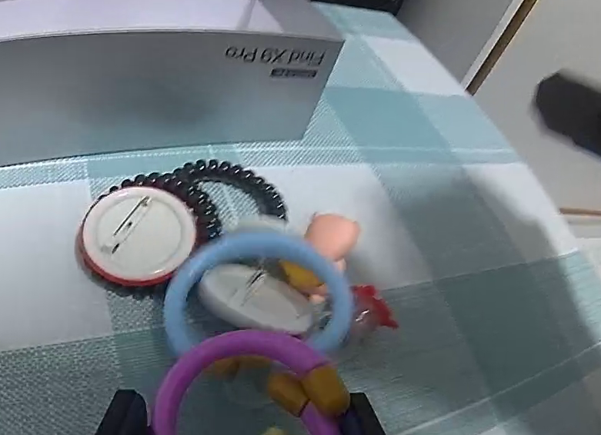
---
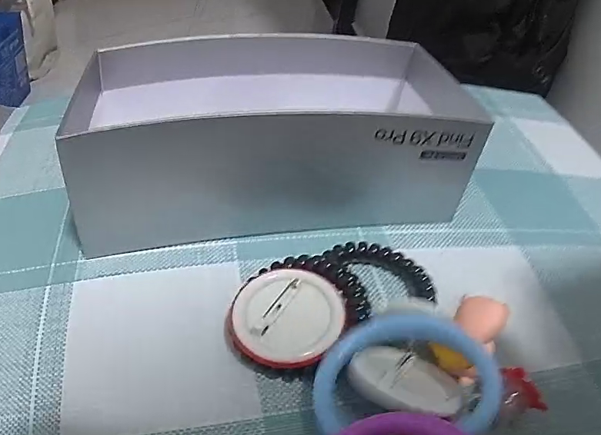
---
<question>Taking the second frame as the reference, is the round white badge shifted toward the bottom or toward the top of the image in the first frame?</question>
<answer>Toward the top</answer>
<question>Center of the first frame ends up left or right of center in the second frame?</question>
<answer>Right</answer>
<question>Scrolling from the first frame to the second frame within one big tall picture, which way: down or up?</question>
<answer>Up</answer>
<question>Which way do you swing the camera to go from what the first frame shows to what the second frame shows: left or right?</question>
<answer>Left</answer>
